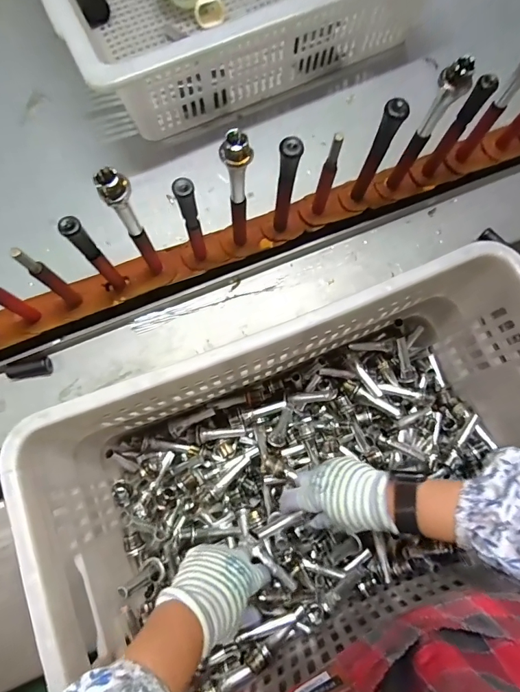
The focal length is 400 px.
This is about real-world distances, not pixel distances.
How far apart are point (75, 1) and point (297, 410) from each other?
0.69 m

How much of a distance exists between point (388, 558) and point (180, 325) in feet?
1.32

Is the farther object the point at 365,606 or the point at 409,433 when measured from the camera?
the point at 409,433

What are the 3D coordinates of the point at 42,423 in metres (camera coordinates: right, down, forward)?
(-0.195, 0.069, 0.363)

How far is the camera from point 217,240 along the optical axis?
503 millimetres

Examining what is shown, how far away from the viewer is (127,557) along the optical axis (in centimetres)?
49.2

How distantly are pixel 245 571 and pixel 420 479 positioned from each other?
20.5cm

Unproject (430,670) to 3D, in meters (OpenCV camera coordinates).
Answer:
(0.086, 0.165, 0.205)

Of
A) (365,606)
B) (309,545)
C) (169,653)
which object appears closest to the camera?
(169,653)

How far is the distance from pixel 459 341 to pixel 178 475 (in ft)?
1.40

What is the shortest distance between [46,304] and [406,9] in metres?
0.64

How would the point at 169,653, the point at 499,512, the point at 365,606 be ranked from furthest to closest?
the point at 365,606 > the point at 169,653 > the point at 499,512

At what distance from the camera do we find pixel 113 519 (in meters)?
0.51

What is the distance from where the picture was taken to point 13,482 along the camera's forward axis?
0.35 meters

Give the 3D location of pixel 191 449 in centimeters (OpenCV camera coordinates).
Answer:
(-9.8, 14.7, 57.5)

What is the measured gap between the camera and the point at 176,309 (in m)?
0.50

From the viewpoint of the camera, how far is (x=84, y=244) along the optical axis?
1.270 ft

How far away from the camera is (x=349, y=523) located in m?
0.43

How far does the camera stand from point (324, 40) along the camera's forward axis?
21.59 inches

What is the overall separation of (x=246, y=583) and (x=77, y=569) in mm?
167

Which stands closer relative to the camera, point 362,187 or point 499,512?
point 499,512

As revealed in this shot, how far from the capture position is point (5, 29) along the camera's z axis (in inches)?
26.48

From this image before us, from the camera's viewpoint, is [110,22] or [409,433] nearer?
[409,433]
